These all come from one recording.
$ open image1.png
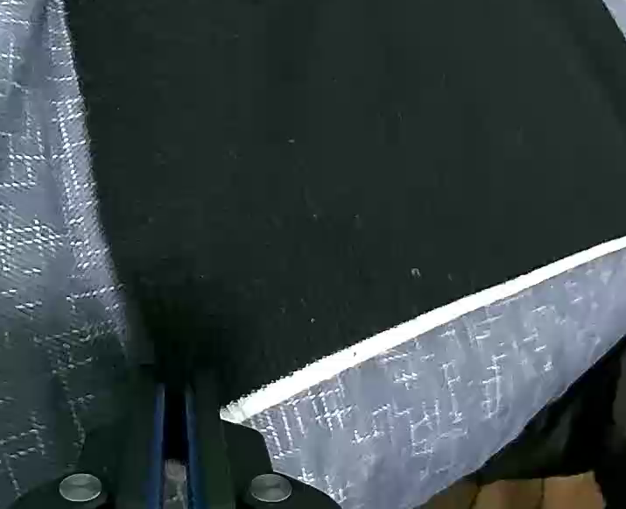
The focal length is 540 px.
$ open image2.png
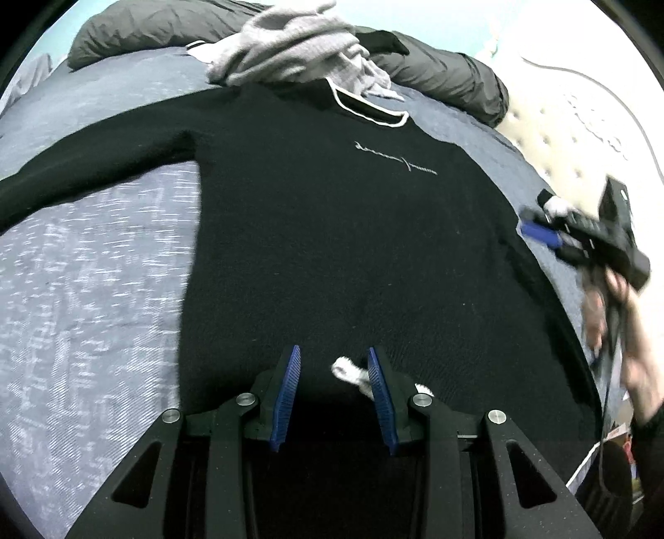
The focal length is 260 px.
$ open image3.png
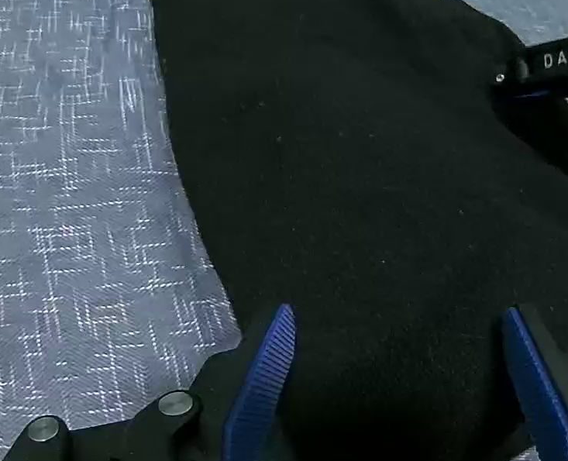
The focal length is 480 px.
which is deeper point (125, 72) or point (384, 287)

Point (125, 72) is further.

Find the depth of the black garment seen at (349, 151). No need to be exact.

18 cm or so.

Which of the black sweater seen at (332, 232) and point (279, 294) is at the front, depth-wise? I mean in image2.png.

Looks like point (279, 294).

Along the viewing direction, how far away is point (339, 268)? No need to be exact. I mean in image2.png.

Point (339, 268) sits about 16 cm away.

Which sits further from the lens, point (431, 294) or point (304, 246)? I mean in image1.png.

Point (431, 294) is the farther one.

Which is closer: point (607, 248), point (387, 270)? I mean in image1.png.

Closer: point (387, 270)

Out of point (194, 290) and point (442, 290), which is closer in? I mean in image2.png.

Should be point (194, 290).

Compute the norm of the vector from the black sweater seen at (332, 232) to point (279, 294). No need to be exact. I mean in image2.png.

I'd say 6 cm.

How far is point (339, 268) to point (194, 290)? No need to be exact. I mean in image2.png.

approx 9 cm

